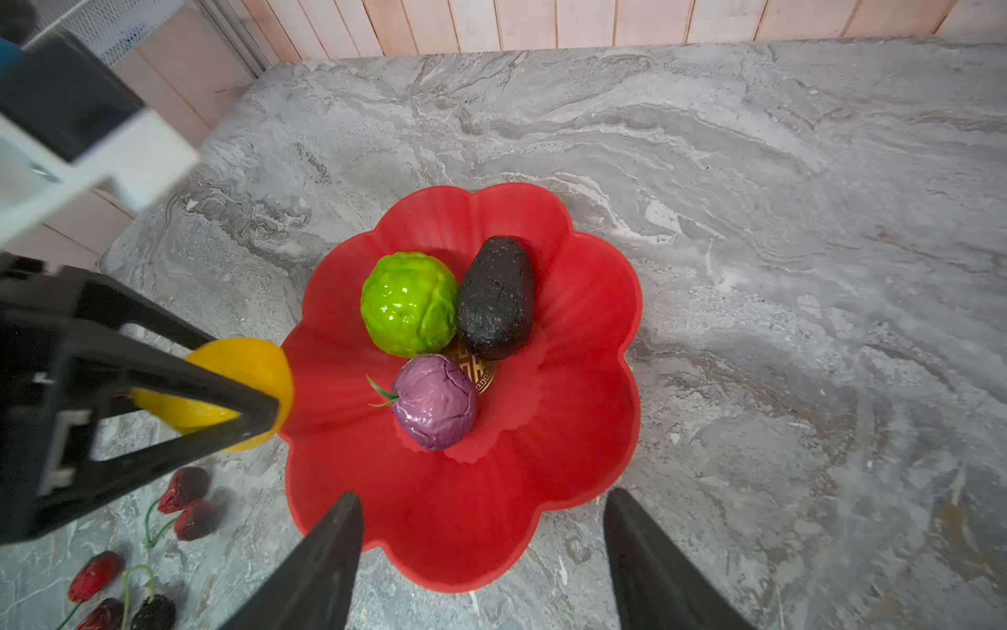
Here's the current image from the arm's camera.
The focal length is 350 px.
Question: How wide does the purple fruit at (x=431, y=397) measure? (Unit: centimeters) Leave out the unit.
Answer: 5

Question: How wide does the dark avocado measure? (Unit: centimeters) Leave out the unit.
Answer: 5

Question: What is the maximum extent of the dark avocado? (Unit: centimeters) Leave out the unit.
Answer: 8

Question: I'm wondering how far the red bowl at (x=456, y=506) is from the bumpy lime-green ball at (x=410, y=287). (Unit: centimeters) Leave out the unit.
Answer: 13

